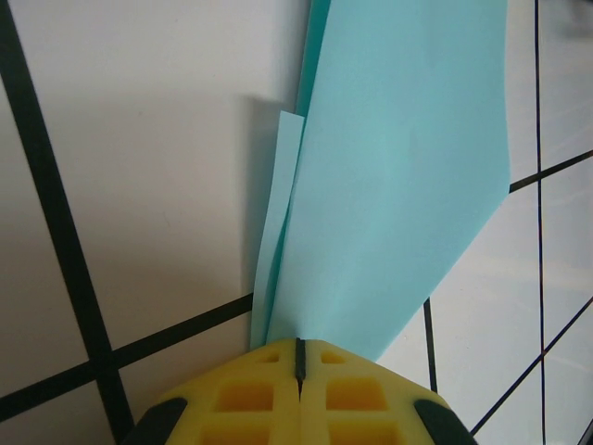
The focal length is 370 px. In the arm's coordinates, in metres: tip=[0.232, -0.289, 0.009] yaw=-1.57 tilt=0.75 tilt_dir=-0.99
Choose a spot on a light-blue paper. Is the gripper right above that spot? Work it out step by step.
Light-blue paper: pixel (402, 173)
Going straight down, the gripper lands at: (293, 354)
Gap right in the picture ≈ 0.040 m
Gap up in the picture ≈ 0.048 m
Picture right, in the arm's axes = (cos(yaw), sin(yaw)) = (cos(-1.57), sin(-1.57)) = (0.001, -1.000)
Picture up, in the arm's axes = (-sin(yaw), cos(yaw)) = (1.000, 0.001)
Move = gap right · picture right + gap up · picture up = 0.040 · (0.001, -1.000) + 0.048 · (1.000, 0.001) = (0.048, -0.040) m
Goal = tip + move = (0.232, -0.289) + (0.048, -0.040) = (0.280, -0.329) m
Distance to move = √(0.048² + (-0.040)²) = 0.062 m
Lined up (within 0.02 m)? 0.062 ≥ 0.02, so no
